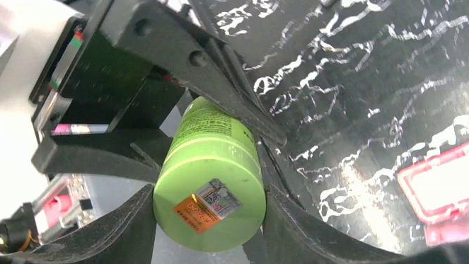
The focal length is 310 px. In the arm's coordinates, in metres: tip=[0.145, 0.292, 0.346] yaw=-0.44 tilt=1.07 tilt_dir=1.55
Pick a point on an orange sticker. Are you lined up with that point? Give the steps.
Orange sticker: at (192, 209)
Spot straight below the gripper: (210, 187)
Error right in the image ≈ 0.002 m
Error up in the image ≈ -0.008 m
Image right, in the arm's axes = (cos(yaw), sin(yaw)) = (cos(-0.44), sin(-0.44)) = (0.905, -0.426)
Image up, in the arm's axes = (-sin(yaw), cos(yaw)) = (0.426, 0.905)
Move = error right * image right + error up * image up = 0.002 * (0.905, -0.426) + (-0.008) * (0.426, 0.905) = (-0.002, -0.008) m
Target = tip + move = (0.145, 0.292) + (-0.002, -0.008) = (0.143, 0.284) m
Distance to move = sqrt((-0.002)^2 + (-0.008)^2) = 0.008 m
Lined up (within 0.02 m)? 0.008 < 0.02, so yes
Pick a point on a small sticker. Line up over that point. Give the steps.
Small sticker: at (210, 204)
Spot straight below the gripper: (210, 187)
Error right in the image ≈ 0.010 m
Error up in the image ≈ -0.006 m
Image right, in the arm's axes = (cos(yaw), sin(yaw)) = (cos(-0.44), sin(-0.44)) = (0.905, -0.426)
Image up, in the arm's axes = (-sin(yaw), cos(yaw)) = (0.426, 0.905)
Move = error right * image right + error up * image up = 0.010 * (0.905, -0.426) + (-0.006) * (0.426, 0.905) = (0.006, -0.010) m
Target = tip + move = (0.145, 0.292) + (0.006, -0.010) = (0.151, 0.282) m
Distance to move = sqrt(0.006^2 + (-0.010)^2) = 0.012 m
Lined up before moving (within 0.02 m)? 0.012 < 0.02, so yes
